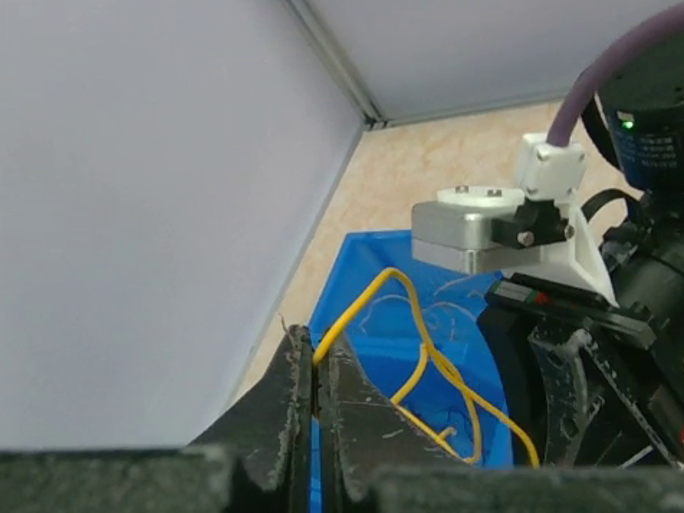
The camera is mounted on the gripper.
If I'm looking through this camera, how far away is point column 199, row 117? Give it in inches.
around 33.9 inches
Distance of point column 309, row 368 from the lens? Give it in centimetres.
around 11.3 centimetres
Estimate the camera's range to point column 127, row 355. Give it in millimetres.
around 777 millimetres
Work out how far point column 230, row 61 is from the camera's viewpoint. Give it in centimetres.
around 90.6 centimetres
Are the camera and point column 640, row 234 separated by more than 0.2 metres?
yes
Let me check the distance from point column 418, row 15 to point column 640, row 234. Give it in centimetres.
around 74.3 centimetres
